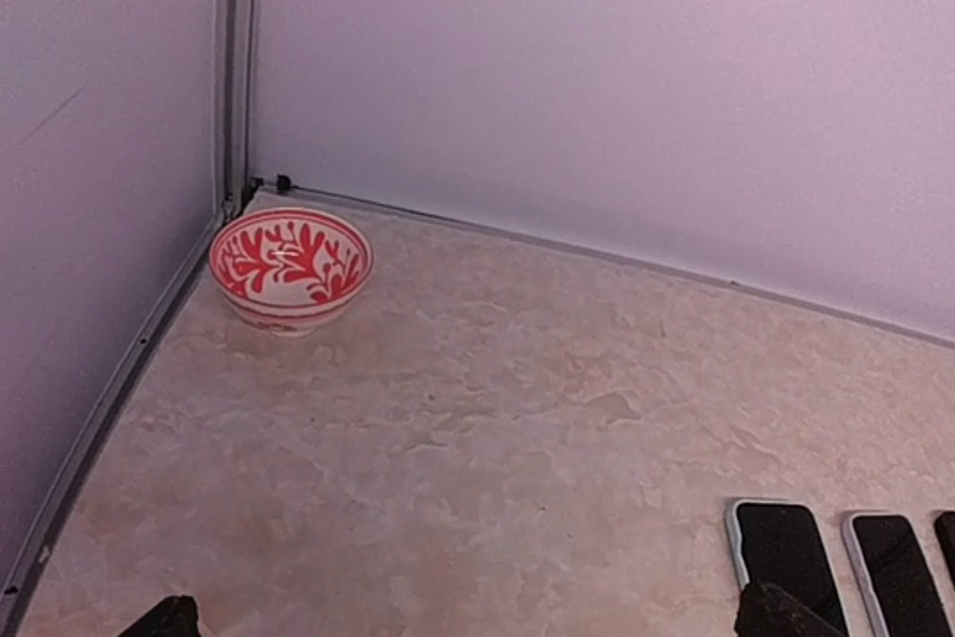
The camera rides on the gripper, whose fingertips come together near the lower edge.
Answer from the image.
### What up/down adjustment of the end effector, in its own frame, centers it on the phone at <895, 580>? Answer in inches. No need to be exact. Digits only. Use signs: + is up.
-9

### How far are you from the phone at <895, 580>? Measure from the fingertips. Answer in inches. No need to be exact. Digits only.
17

